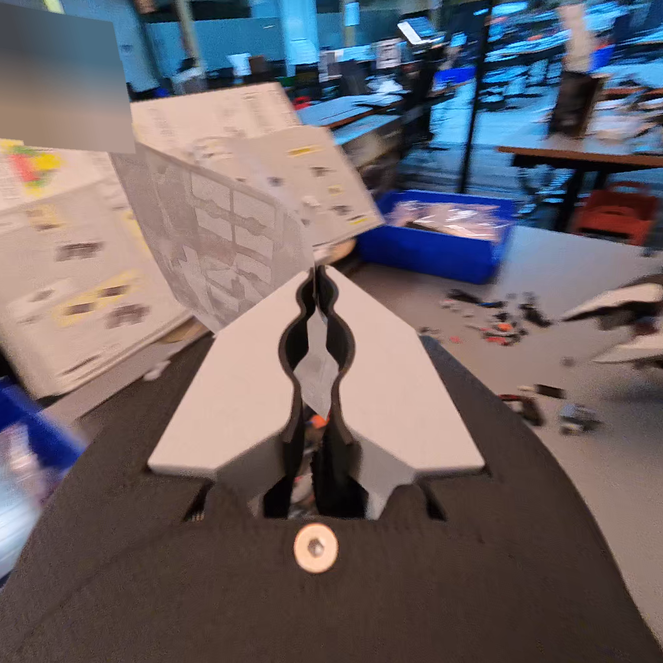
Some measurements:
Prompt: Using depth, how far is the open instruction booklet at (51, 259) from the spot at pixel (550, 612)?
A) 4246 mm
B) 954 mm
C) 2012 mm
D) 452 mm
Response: D

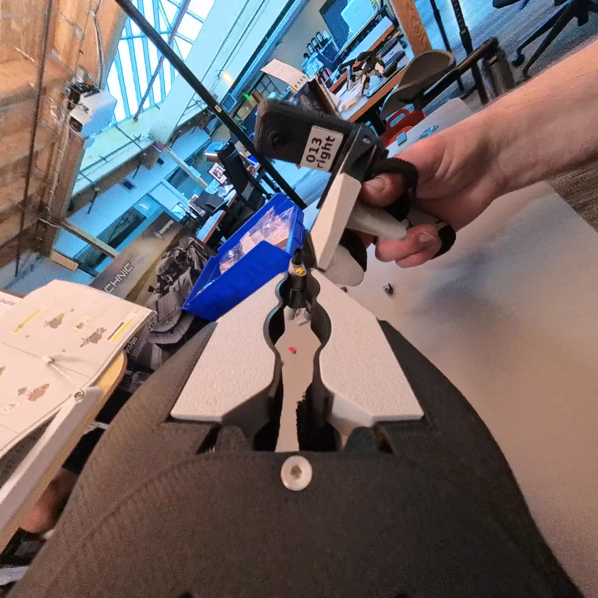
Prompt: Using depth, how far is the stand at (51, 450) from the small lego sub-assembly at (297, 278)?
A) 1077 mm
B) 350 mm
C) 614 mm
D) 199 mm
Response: B

